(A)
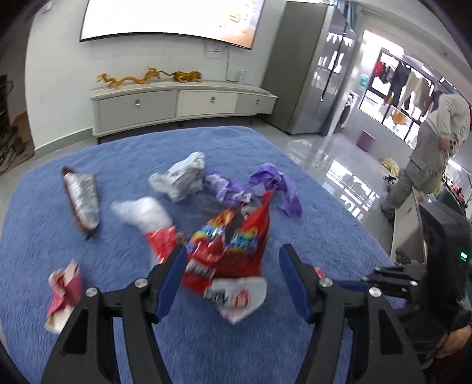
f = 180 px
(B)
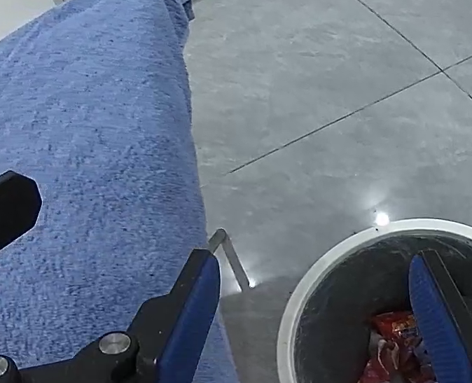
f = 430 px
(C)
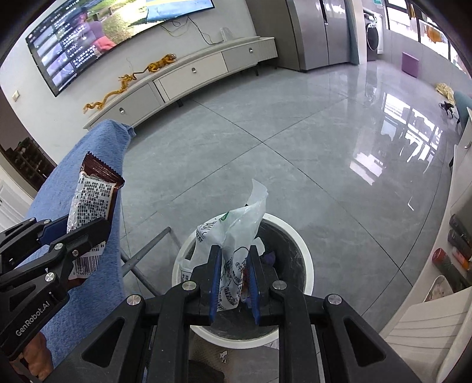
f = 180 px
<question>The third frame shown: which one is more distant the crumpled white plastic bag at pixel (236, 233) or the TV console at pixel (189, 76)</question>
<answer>The TV console.</answer>
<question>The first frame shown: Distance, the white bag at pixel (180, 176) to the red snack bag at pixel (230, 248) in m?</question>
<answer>Roughly 0.097 meters.</answer>
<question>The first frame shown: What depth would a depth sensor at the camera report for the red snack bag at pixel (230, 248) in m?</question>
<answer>Roughly 0.139 meters.</answer>
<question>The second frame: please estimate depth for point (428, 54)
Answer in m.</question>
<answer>Roughly 0.887 meters.</answer>
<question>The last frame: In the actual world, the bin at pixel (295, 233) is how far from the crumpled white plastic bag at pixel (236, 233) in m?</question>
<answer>Roughly 0.227 meters.</answer>
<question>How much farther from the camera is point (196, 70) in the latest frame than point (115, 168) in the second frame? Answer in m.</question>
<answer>0.860 meters.</answer>
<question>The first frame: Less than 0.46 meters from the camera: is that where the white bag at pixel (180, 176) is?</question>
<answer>Yes.</answer>
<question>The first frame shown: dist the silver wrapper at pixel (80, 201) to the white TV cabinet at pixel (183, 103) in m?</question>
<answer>Roughly 1.271 meters.</answer>
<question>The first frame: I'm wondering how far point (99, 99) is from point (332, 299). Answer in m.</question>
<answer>Roughly 1.255 meters.</answer>
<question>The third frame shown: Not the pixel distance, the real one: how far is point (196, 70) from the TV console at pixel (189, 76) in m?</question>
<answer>Roughly 0.080 meters.</answer>
